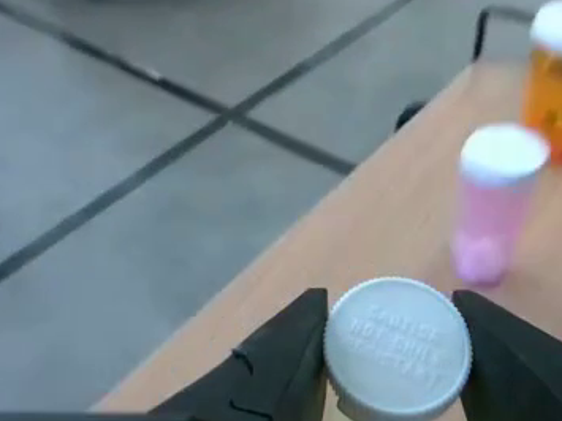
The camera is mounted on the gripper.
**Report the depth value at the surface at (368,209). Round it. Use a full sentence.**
From the lens, the surface at (368,209) is about 9 in away.

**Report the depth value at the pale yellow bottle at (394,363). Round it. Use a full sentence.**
From the lens, the pale yellow bottle at (394,363) is about 3 in away.

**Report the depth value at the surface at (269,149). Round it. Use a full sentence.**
From the lens, the surface at (269,149) is about 72 in away.

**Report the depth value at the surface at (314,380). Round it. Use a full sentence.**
From the lens, the surface at (314,380) is about 3 in away.

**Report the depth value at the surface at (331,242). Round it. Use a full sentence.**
From the lens, the surface at (331,242) is about 9 in away.

